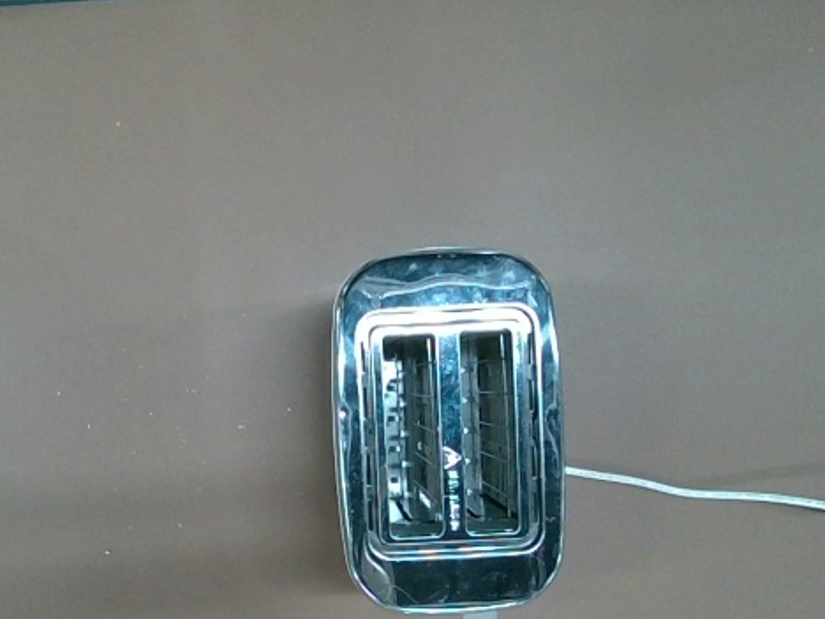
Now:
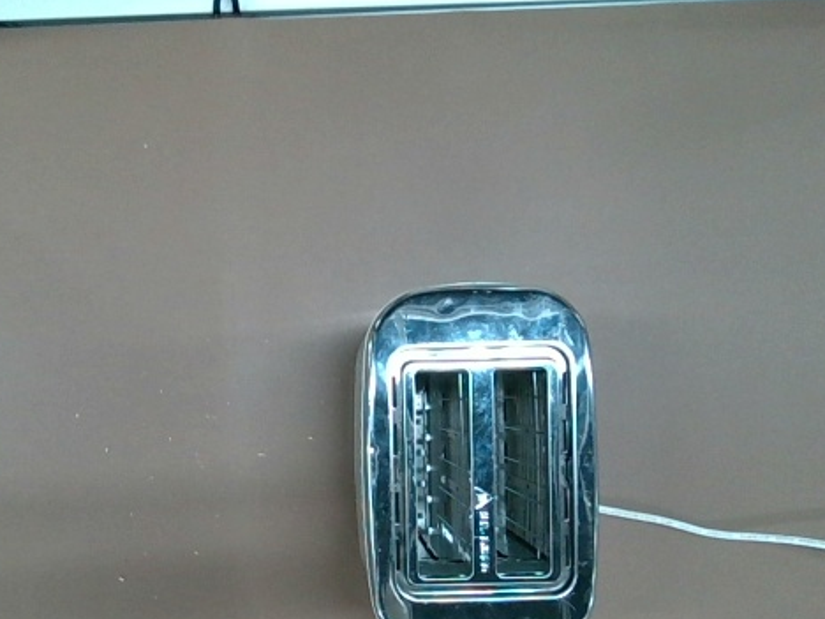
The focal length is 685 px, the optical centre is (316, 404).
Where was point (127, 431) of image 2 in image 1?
[109, 407]
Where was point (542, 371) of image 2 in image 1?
[507, 333]
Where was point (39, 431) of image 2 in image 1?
[22, 409]
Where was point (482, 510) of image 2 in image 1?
[451, 470]
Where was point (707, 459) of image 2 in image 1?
[680, 420]
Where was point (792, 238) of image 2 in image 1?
[759, 201]
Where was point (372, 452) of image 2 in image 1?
[343, 416]
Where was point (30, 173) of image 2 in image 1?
[5, 154]
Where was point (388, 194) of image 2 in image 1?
[360, 166]
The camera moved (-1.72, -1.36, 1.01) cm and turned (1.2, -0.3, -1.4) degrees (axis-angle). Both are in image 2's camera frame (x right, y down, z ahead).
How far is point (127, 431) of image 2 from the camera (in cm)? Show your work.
Same point in image 1: (109, 407)
Lens distortion: small
With the camera's turn undone = (109, 407) rotated by (-1.2, 0.3, 1.4) degrees = (113, 416)
Parallax in y = 416 - 431 = -15 px
Pixels from centre = 416 - 404 = 12 px
Depth = (focal length × move down - pixels from centre × move ahead) / parallax = (685 × (-1.36) - 12 × 1.01) / (-15) = (-931.6 - 12.12) / (-15) = -943.72 / (-15) = 62.9 cm
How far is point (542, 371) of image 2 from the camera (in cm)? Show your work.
Same point in image 1: (507, 333)
Lens distortion: small
With the camera's turn undone = (507, 333) rotated by (-1.2, 0.3, 1.4) degrees = (512, 352)
Parallax in x = 512 - 542 = -30 px
Pixels from centre = 512 - 316 = 196 px
Depth = (focal length × move right - pixels from centre × move ahead) / parallax = (685 × (-1.72) - 196 × 1.01) / (-30) = (-1178.2 - 197.96) / (-30) = -1376.16 / (-30) = 45.9 cm
